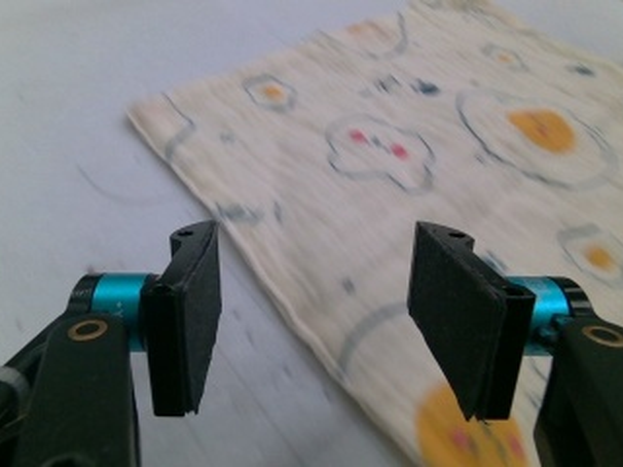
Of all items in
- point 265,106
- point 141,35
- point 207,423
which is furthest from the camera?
point 141,35

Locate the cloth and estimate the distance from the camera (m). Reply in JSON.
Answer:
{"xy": [446, 146], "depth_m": 0.221}

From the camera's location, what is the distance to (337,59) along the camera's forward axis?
0.851 feet

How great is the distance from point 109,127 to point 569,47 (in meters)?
0.319

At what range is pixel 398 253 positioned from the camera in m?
0.172

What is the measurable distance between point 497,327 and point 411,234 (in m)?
0.108

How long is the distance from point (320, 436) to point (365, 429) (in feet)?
0.046

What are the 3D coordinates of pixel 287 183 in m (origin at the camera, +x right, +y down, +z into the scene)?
(-0.011, -0.022, 0.186)

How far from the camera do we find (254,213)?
173mm

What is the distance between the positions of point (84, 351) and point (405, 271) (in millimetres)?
129

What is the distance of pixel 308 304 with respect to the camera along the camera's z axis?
151 millimetres

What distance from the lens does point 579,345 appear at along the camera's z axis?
0.219ft

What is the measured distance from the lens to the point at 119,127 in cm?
19.2

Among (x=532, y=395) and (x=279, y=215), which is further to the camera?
(x=279, y=215)

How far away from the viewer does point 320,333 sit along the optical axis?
0.145 meters

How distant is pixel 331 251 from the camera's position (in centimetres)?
16.7

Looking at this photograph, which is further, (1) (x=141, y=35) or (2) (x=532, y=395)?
(1) (x=141, y=35)

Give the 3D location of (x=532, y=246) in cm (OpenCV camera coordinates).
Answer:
(9.3, 0.5, 18.7)
